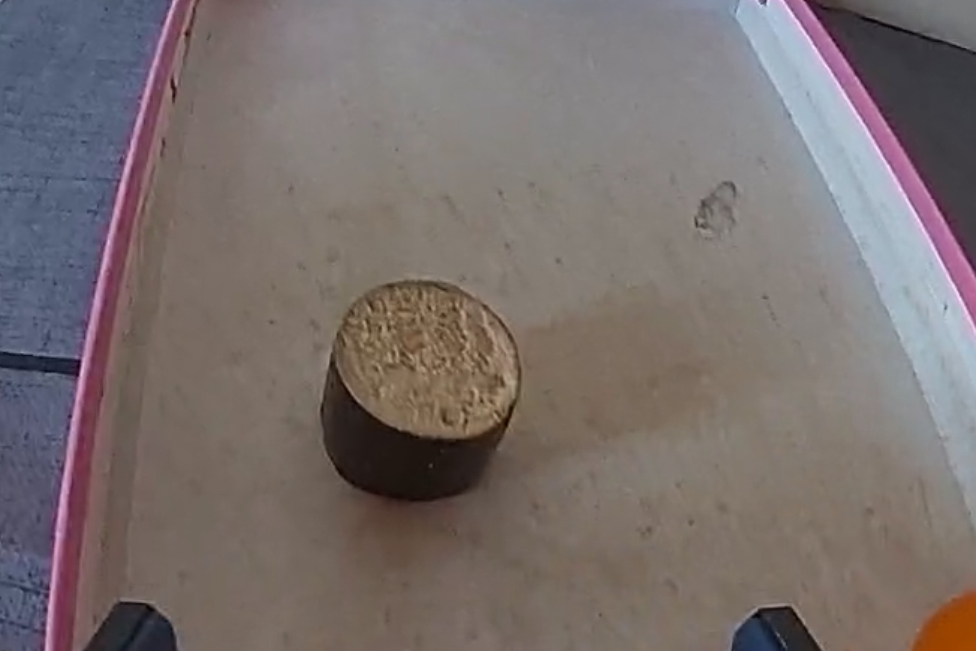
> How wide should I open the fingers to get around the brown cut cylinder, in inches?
roughly 1.3 inches
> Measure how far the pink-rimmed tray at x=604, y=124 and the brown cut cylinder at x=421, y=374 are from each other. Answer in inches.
roughly 4.9 inches
